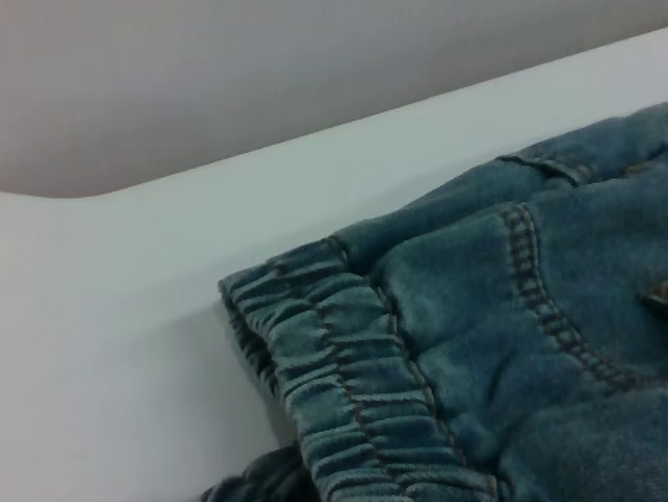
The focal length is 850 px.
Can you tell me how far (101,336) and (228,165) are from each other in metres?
0.097

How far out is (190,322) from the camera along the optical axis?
300mm

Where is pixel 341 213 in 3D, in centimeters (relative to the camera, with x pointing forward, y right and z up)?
(33.7, 0.3, 1.5)

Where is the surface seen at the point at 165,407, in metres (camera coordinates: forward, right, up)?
(0.278, -0.055, -0.051)

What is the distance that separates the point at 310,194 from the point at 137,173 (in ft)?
0.270

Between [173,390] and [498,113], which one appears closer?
[173,390]

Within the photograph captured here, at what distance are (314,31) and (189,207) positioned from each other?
0.093 metres

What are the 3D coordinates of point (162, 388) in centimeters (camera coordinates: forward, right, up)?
(28.2, -5.7, -4.6)

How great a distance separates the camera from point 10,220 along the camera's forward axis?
33.1 centimetres

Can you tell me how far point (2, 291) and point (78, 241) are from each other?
3.4 centimetres

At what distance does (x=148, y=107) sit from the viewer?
1.151 ft

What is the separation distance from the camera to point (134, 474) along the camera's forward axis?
0.858ft

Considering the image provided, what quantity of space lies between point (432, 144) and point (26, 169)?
0.169m

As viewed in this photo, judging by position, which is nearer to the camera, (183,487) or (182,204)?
(183,487)

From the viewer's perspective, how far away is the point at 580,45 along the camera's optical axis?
0.445m

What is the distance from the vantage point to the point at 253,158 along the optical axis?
35.8 centimetres

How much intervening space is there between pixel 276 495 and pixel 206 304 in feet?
0.273

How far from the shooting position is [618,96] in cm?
39.1

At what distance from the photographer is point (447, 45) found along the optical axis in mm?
408

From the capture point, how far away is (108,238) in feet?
1.070
